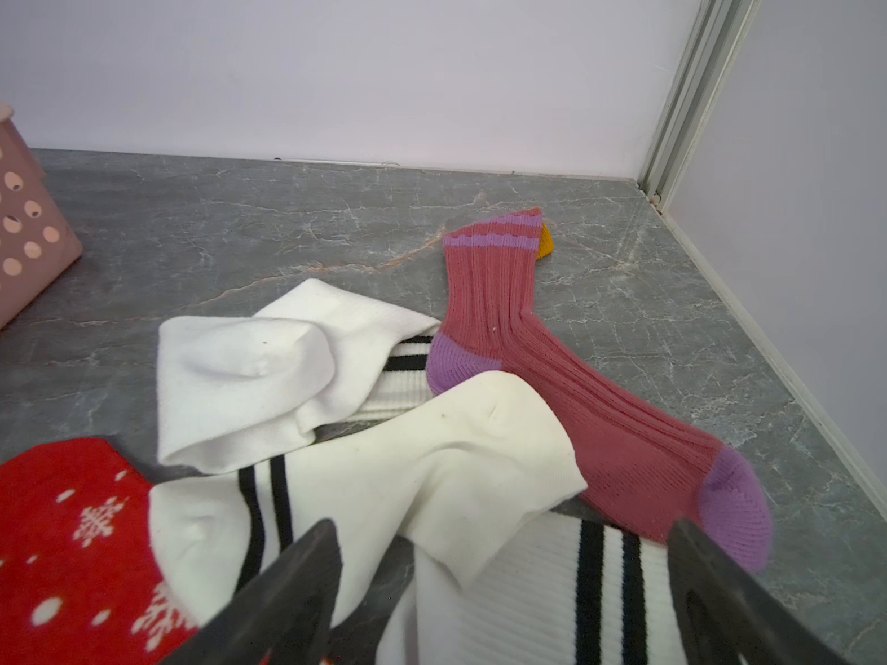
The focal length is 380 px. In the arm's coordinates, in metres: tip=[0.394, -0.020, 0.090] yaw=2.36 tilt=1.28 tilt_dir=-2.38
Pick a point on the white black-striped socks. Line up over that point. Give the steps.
White black-striped socks: at (425, 468)
Going straight down, the gripper lands at: (486, 611)
Error right in the picture: about -0.029 m
Error up in the picture: about 0.047 m
Picture right, in the arm's axes = (cos(yaw), sin(yaw)) = (cos(2.36), sin(2.36)) = (-0.710, 0.704)
Picture up, in the arm's axes = (-sin(yaw), cos(yaw)) = (-0.704, -0.710)
Move = error right * picture right + error up * picture up = -0.029 * (-0.710, 0.704) + 0.047 * (-0.704, -0.710) = (-0.012, -0.054) m
New position = tip + move = (0.394, -0.020) + (-0.012, -0.054) = (0.382, -0.074) m
Distance to move = sqrt((-0.012)^2 + (-0.054)^2) = 0.055 m
Lined up already (within 0.02 m)? 0.055 >= 0.02, so no
